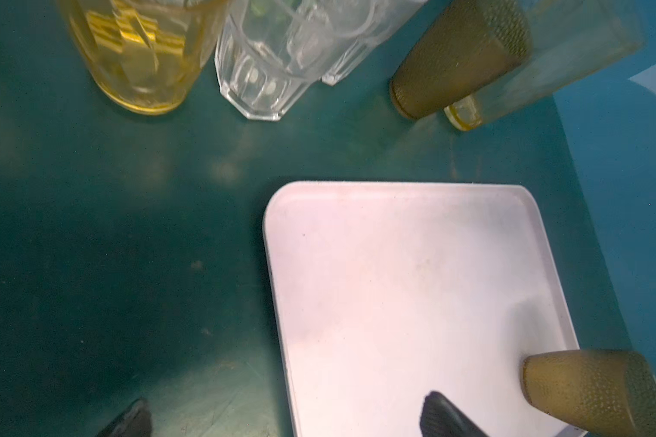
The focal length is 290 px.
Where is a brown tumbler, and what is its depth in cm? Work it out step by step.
Location: (596, 389)
Edge pixels: (585, 429), (607, 350)
Apparent span = sqrt((607 - 585)**2 + (429 - 350)**2) = 82 px
True span ~ 6.8 cm
Distance from the camera = focal length * true span / apparent span = 290 * 6.8 / 82 = 24.0 cm
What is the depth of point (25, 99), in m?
0.157
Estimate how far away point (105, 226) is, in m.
0.162
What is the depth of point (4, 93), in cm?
15.4
